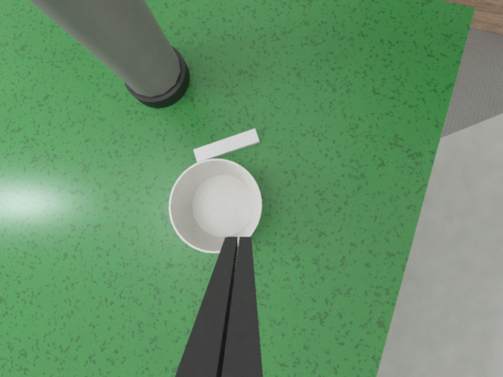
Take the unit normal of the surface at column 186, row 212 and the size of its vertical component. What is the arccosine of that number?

Approx. 68°

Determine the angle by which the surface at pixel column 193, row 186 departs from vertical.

Approx. 23°

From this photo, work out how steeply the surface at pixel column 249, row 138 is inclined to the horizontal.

Approx. 0°

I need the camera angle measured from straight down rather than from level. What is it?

Approx. 7°

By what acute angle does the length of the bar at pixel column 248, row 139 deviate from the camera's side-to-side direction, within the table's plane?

Approx. 18°

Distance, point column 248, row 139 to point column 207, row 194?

Approx. 3.6 in

